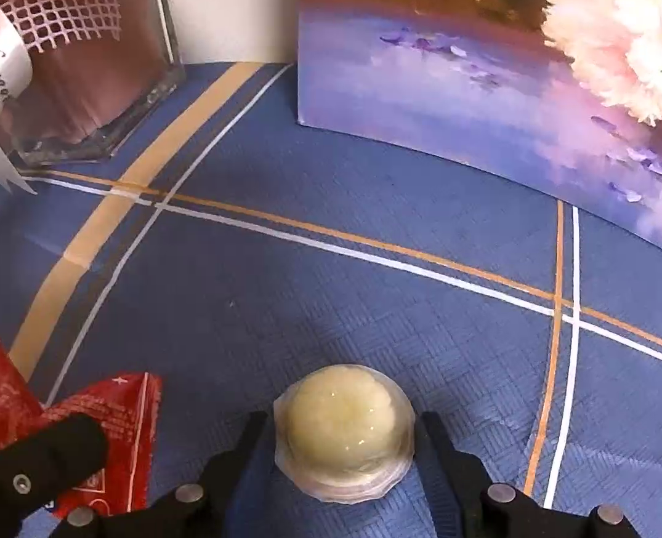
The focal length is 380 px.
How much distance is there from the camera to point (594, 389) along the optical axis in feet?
0.384

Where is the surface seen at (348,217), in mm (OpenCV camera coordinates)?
(8, -23, 166)

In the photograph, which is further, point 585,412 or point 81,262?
point 81,262

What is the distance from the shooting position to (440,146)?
0.597ft

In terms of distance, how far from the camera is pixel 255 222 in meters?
0.167

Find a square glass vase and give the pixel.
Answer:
(112, 98)

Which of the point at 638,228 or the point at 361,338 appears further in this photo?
the point at 638,228

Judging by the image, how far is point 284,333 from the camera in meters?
0.137

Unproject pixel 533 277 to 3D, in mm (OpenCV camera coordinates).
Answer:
(87, 1, 146)

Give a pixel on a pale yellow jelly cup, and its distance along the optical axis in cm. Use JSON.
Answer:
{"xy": [346, 437], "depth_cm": 9.3}

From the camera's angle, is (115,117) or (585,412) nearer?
(585,412)

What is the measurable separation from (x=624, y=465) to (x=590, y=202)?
0.424 feet

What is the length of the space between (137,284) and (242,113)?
0.417 feet

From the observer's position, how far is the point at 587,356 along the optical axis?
12.5cm

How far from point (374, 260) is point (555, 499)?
0.117 meters

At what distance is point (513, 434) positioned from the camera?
4.38 inches

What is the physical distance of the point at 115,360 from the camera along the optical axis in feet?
0.437

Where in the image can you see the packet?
(118,412)

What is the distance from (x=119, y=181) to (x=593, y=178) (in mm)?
257

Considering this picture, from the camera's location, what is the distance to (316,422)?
0.320 feet
